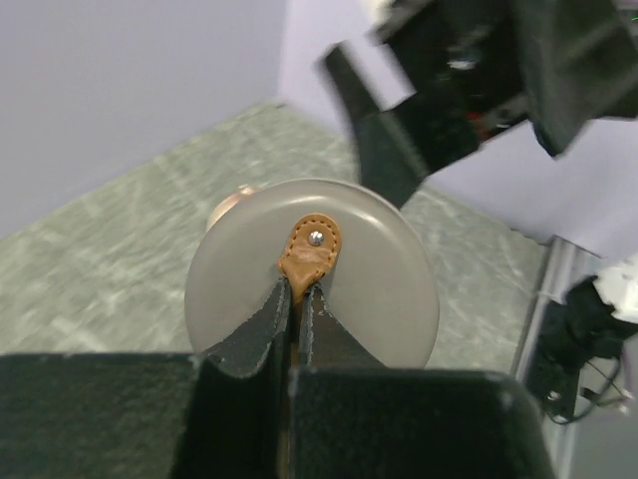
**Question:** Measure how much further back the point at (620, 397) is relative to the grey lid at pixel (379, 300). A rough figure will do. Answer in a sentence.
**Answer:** The extra depth of the point at (620, 397) over the grey lid at pixel (379, 300) is 16 inches.

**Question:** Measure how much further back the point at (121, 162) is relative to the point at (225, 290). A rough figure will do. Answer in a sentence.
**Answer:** The extra depth of the point at (121, 162) over the point at (225, 290) is 20 inches.

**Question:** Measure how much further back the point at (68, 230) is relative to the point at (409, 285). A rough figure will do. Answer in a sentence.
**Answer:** The extra depth of the point at (68, 230) over the point at (409, 285) is 17 inches.

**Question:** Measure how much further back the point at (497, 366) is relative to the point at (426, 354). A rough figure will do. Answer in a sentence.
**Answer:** The extra depth of the point at (497, 366) over the point at (426, 354) is 16 inches.

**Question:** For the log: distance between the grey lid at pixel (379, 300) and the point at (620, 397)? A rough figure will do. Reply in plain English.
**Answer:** Straight-line distance, the grey lid at pixel (379, 300) to the point at (620, 397): 24 inches.

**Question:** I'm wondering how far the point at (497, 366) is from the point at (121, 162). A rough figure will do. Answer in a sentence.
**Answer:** The distance of the point at (121, 162) from the point at (497, 366) is about 27 inches.

